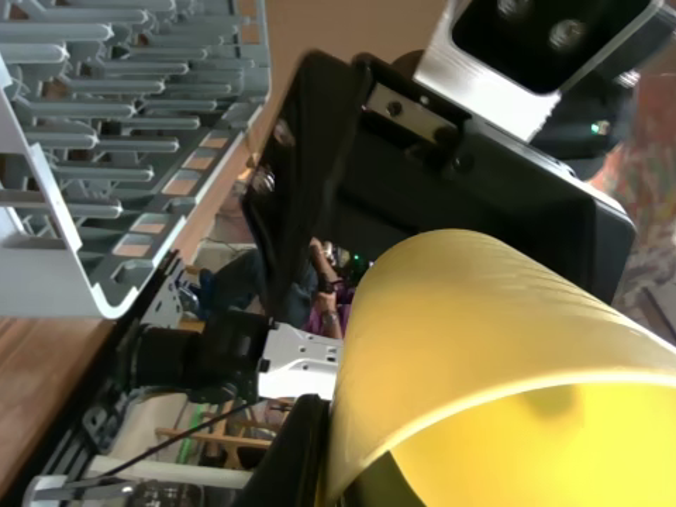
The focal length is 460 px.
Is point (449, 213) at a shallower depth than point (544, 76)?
no

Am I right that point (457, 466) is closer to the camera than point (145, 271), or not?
yes

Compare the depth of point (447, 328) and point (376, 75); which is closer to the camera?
point (447, 328)

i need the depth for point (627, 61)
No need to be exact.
13 cm

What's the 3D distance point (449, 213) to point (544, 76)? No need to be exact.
6 cm

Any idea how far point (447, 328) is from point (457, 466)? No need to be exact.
6 cm

